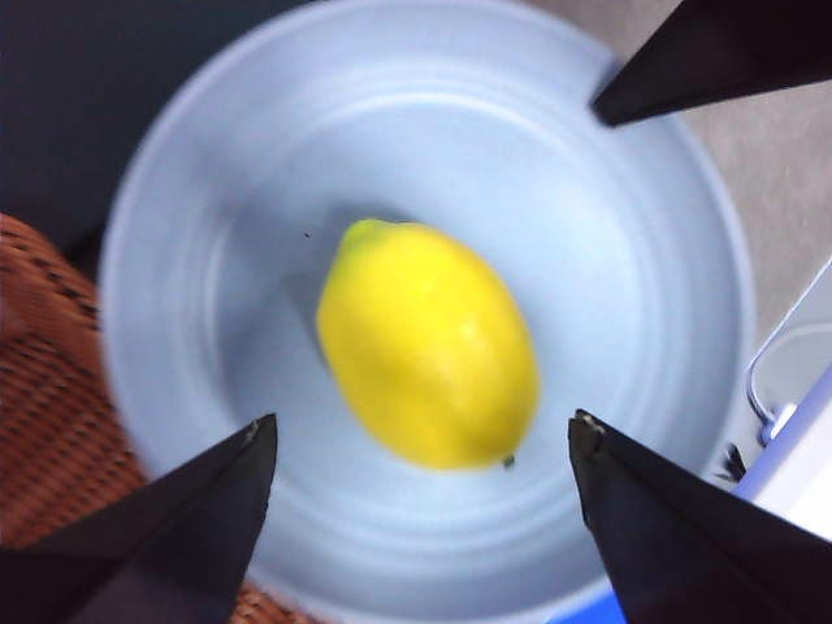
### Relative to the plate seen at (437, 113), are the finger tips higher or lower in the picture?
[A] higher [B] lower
B

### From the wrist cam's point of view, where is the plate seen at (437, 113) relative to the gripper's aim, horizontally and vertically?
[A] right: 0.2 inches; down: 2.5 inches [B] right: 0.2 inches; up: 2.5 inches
B

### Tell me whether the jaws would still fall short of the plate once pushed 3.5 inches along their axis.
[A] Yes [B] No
A

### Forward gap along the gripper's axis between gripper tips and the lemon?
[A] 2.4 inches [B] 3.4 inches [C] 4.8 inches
A

